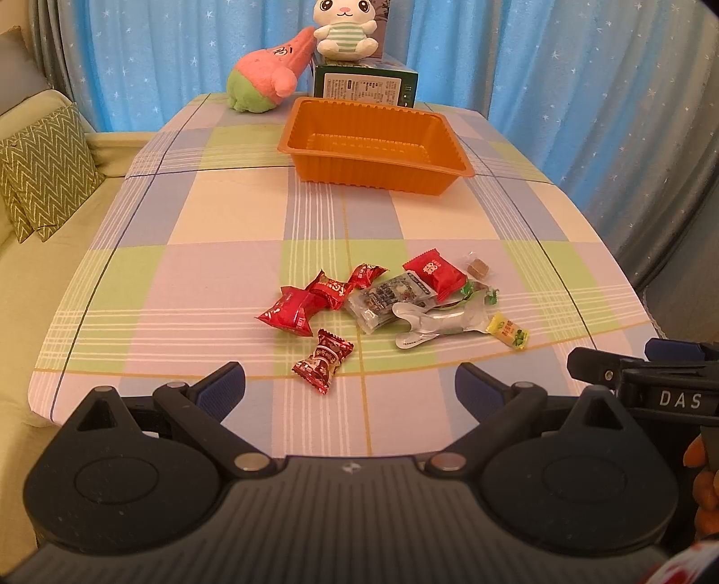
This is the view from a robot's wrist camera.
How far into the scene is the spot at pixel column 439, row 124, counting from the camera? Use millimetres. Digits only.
537
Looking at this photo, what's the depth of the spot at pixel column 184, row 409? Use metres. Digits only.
0.078
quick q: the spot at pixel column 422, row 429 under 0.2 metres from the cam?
Nope
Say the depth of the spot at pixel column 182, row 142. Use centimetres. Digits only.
53.0
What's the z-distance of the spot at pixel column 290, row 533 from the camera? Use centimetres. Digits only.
4.2
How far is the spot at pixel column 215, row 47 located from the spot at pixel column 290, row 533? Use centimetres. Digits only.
115.1
